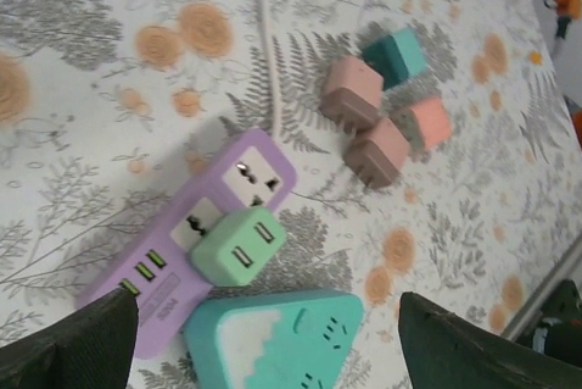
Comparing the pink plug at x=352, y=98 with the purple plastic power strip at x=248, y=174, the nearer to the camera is the purple plastic power strip.
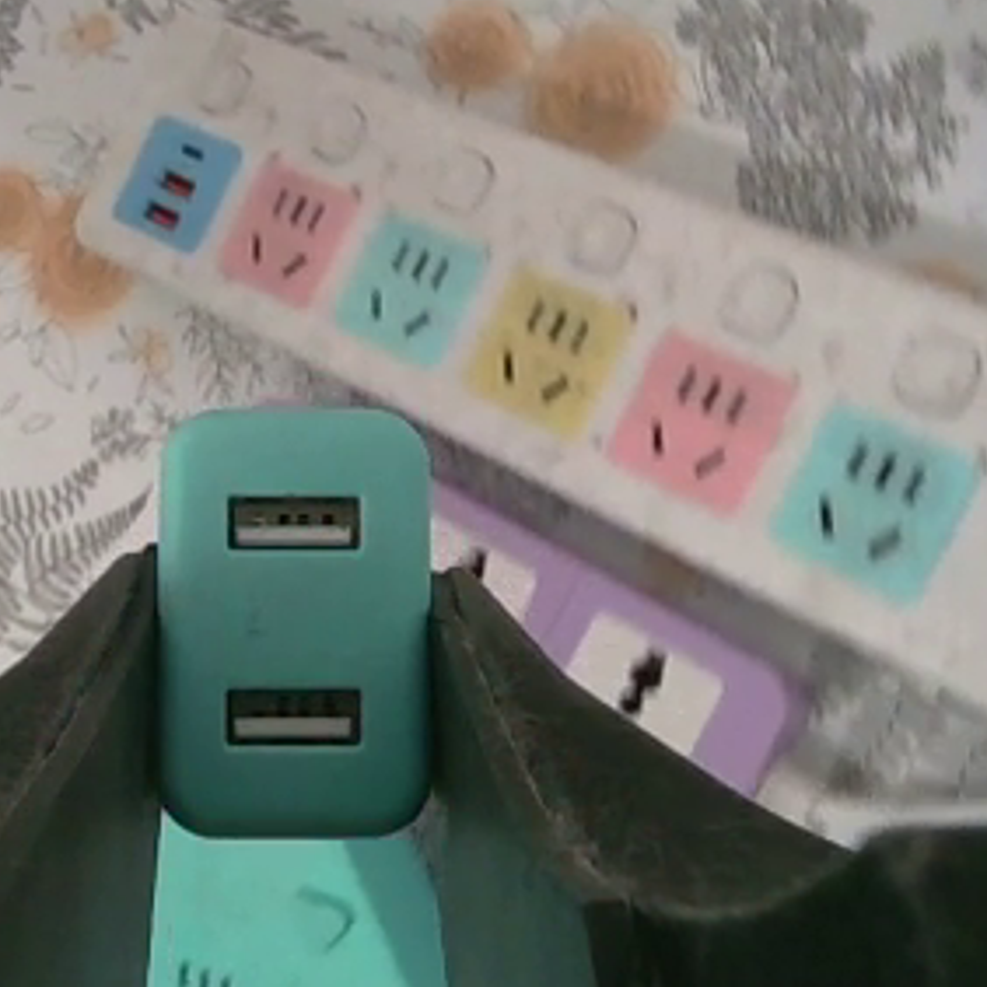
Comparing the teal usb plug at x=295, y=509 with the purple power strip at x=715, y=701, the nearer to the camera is the teal usb plug.
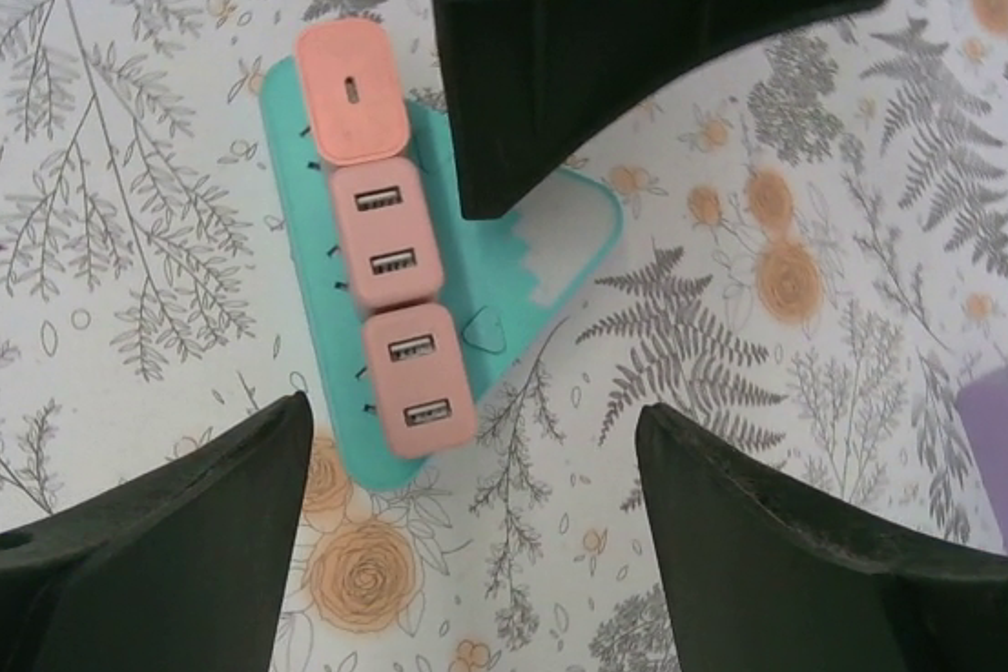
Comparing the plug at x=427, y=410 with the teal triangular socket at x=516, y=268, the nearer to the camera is the plug.
